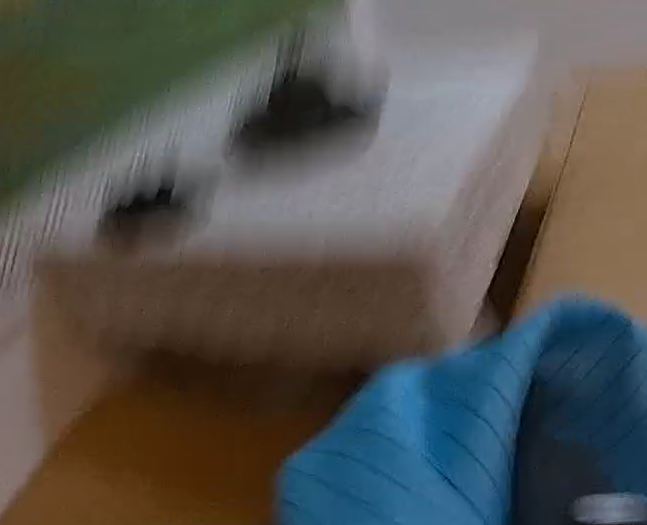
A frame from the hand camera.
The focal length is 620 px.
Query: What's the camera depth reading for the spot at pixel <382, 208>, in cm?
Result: About 68.1 cm.
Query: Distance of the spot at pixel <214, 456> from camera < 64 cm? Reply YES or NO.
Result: NO.
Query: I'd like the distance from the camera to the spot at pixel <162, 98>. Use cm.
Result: About 114.4 cm.
